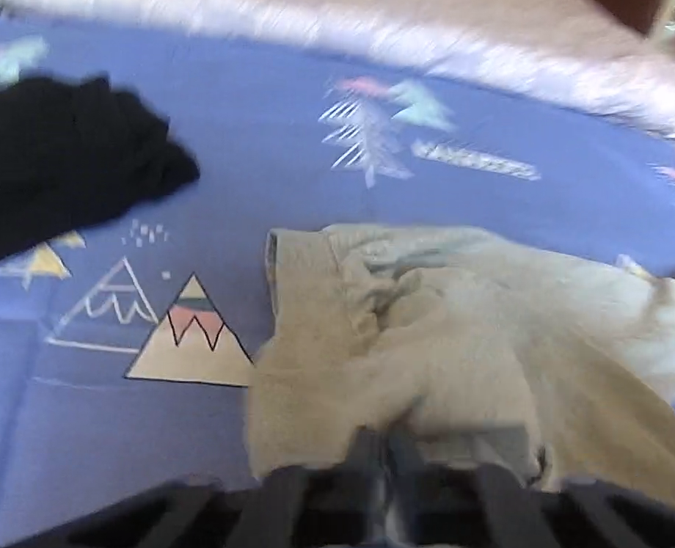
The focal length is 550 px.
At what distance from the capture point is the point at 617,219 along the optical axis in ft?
2.032

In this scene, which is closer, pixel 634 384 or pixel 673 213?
pixel 634 384

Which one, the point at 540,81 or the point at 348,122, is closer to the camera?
the point at 348,122

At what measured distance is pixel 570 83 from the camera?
866 millimetres

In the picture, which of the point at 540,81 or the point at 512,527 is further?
the point at 540,81

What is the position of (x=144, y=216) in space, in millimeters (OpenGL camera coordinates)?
(-158, 48, -423)

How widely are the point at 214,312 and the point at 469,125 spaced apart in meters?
0.495

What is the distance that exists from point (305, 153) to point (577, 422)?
1.204 feet

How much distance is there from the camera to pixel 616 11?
2.211m

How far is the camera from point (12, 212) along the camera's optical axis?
0.359m

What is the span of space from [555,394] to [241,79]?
533 millimetres

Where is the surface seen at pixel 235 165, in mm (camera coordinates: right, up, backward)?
(-99, 104, -509)

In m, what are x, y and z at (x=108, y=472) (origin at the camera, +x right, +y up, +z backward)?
(-0.123, -0.102, -0.256)

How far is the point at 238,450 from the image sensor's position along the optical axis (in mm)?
286

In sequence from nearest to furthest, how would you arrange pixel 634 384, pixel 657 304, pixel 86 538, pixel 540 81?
pixel 86 538, pixel 634 384, pixel 657 304, pixel 540 81

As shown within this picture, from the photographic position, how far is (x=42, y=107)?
1.406 feet

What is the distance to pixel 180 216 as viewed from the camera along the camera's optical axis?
43.3 centimetres

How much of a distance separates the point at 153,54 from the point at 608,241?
0.634 meters

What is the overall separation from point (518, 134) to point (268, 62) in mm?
371

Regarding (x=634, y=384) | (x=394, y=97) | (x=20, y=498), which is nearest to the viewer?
(x=20, y=498)

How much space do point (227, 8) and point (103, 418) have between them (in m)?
0.694

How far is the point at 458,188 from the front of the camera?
57.1 cm

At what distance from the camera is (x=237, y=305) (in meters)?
0.373
